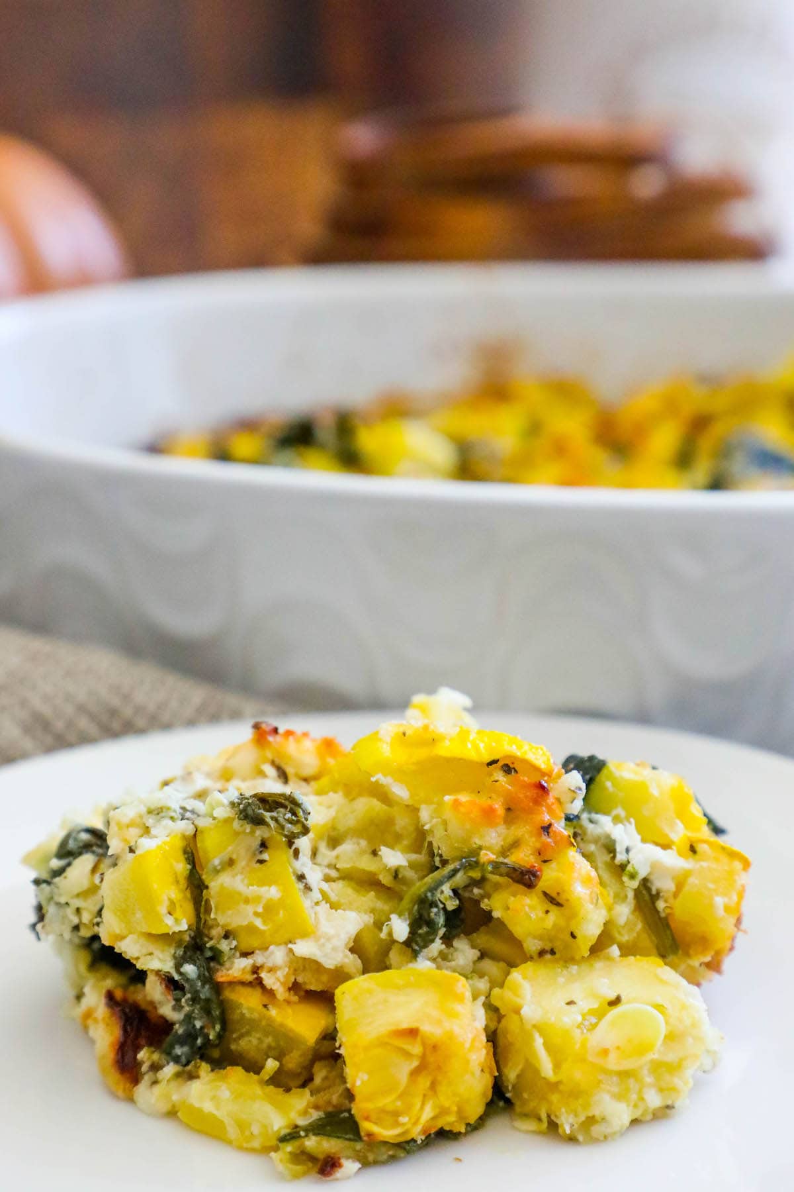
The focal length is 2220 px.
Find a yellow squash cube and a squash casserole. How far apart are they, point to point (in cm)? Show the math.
Yellow squash cube: pixel (599, 1042), depth ≈ 30.8 cm
Squash casserole: pixel (394, 938), depth ≈ 31.7 cm
Offset across the image ≈ 3.1 cm
Depth offset = 31.7 - 30.8 = 0.9 cm
Total distance = sqrt(offset across the image^2 + depth offset^2) = sqrt(3.1^2 + 0.9^2) = 3.2 cm
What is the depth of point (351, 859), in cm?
32.8
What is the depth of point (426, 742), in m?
0.324
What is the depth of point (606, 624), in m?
0.444
